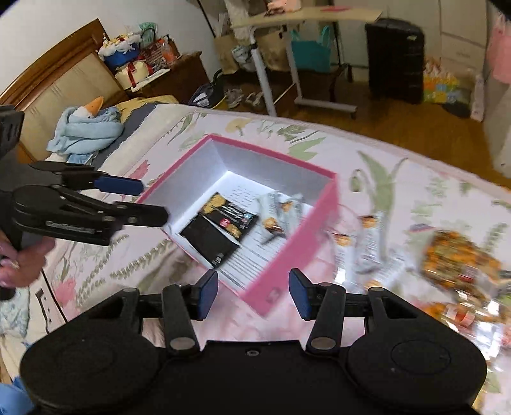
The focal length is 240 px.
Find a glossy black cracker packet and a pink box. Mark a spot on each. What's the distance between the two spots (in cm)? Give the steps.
Glossy black cracker packet: pixel (210, 242), depth ≈ 42.4 cm
Pink box: pixel (240, 170), depth ≈ 49.4 cm
Difference across the image ≈ 15.5 cm
Depth difference = 49.4 - 42.4 = 7.0 cm
Distance = sqrt(difference across the image^2 + depth difference^2) = sqrt(15.5^2 + 7.0^2) = 17.0 cm
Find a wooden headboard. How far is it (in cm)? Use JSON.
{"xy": [80, 78], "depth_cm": 84.0}
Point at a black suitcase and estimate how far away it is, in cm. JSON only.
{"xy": [403, 55], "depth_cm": 88.9}
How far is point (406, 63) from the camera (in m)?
0.92
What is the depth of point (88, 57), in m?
0.82
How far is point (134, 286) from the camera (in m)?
0.43
